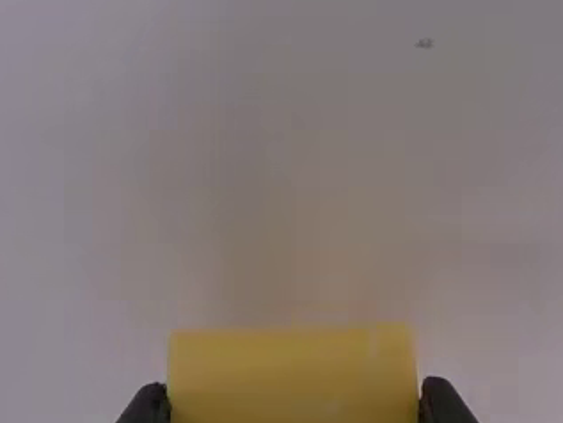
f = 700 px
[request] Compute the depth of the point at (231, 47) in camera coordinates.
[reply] 10.5 cm
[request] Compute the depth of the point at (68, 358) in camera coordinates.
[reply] 14.2 cm
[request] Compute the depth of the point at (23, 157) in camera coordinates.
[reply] 11.8 cm
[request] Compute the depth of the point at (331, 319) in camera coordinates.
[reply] 13.0 cm
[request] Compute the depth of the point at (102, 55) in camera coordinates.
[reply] 10.7 cm
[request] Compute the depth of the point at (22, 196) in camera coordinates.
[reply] 12.3 cm
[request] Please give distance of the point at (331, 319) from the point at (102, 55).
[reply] 6.2 cm
